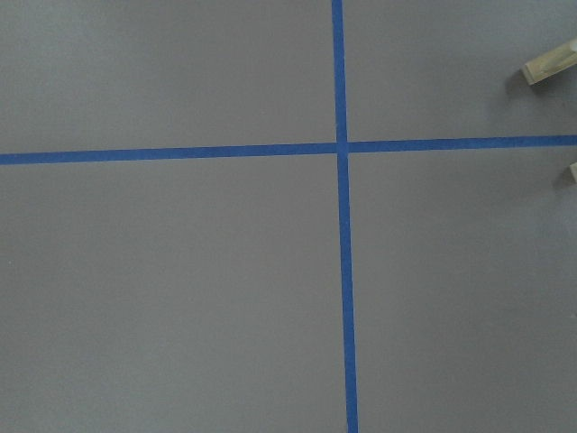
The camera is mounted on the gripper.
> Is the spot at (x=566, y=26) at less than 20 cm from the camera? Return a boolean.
False
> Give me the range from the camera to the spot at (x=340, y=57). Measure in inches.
15.3 in.
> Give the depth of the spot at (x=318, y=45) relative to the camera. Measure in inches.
15.3 in.
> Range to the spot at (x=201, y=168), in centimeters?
38.5 cm.
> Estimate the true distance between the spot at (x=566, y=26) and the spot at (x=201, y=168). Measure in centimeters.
36.4 cm.
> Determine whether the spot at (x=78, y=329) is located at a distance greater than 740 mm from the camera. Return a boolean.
False
